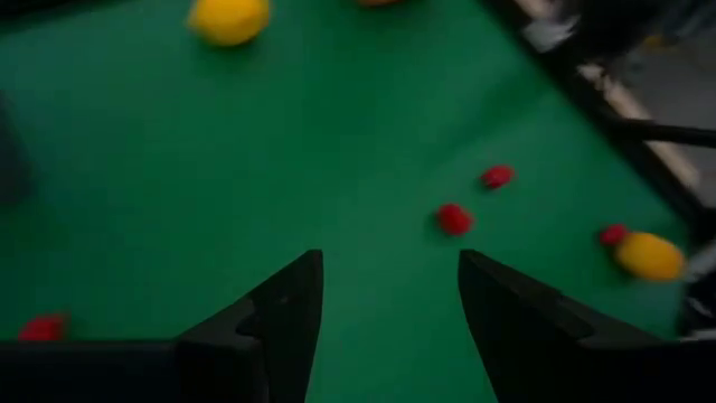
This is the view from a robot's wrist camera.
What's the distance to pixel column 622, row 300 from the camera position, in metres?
0.474 m, roughly.
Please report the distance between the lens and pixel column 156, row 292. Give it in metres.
0.262 m, roughly.
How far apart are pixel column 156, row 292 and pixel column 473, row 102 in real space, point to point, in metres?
0.434 m or so.
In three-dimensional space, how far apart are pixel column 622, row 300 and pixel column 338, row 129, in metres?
Approximately 0.433 m.
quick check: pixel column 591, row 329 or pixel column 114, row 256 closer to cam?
Pixel column 591, row 329, I think.
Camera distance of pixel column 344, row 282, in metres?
That's 0.325 m.
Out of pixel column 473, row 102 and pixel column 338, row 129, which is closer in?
Pixel column 338, row 129 is nearer.
